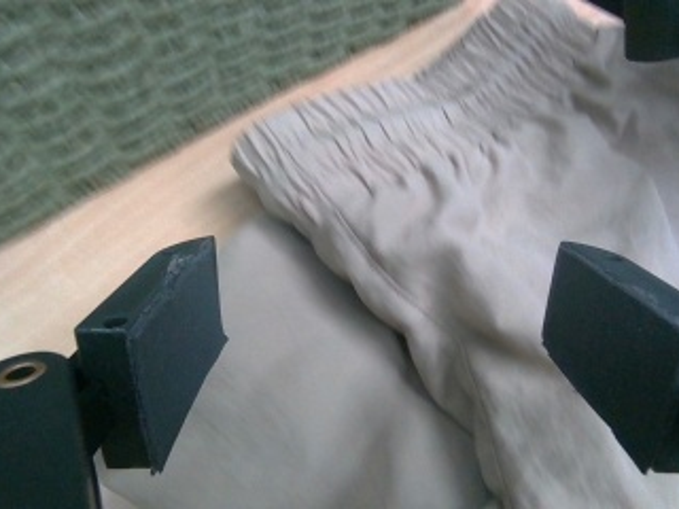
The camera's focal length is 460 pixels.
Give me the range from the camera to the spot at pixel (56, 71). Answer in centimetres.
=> 14.2
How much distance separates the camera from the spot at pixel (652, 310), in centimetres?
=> 7.3
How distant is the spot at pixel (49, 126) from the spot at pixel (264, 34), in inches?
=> 3.7
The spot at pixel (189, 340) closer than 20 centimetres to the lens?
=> Yes.
